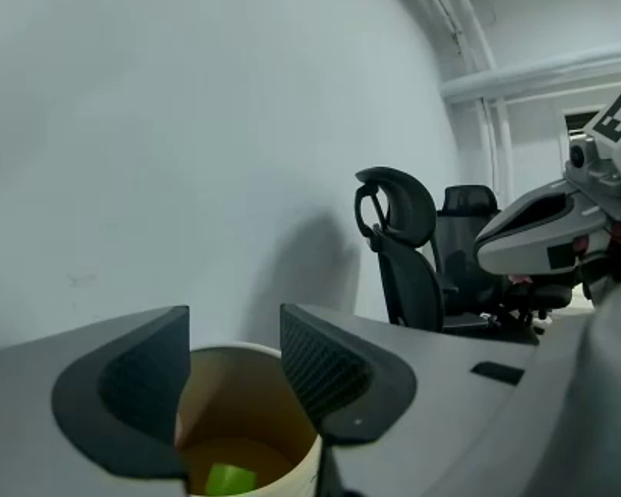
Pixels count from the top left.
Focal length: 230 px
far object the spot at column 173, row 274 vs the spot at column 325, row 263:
spot at column 325, row 263
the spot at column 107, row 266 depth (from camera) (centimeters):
32.6
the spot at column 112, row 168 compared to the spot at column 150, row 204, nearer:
spot at column 112, row 168
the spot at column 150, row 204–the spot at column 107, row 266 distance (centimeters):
14.8
